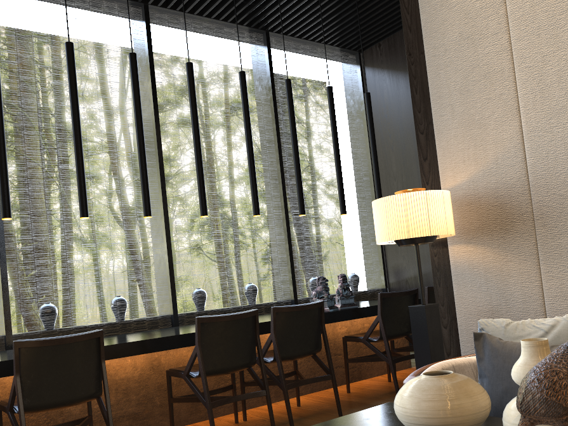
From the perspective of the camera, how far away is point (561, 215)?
2.42 meters

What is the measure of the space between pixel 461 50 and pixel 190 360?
2366mm

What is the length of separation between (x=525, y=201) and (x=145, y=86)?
4255 mm

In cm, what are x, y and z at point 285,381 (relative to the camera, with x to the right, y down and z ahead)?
(1, 120, 391)

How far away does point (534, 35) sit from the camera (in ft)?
8.31

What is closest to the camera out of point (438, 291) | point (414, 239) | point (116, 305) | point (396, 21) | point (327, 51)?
point (414, 239)

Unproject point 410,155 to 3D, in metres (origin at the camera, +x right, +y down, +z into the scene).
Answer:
(1.55, -0.70, 6.98)

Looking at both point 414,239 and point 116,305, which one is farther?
point 116,305

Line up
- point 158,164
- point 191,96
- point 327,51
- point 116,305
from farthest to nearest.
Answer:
point 327,51 > point 158,164 > point 116,305 > point 191,96

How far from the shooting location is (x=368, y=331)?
14.7ft

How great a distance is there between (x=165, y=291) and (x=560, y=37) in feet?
13.8

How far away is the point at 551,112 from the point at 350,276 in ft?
15.4

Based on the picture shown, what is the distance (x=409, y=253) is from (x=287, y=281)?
1637 mm

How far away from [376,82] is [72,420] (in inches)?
222

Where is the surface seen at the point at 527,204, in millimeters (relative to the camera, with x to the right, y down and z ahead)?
(1098, -39, 2546)

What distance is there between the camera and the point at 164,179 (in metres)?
5.65

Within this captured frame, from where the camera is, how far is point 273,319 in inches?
149

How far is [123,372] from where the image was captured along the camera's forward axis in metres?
3.88

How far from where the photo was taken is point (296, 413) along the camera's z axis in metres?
4.09

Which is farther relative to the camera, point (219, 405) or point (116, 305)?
point (116, 305)

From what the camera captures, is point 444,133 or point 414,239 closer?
point 414,239

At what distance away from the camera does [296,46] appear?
23.7 feet

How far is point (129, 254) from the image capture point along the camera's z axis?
1875cm
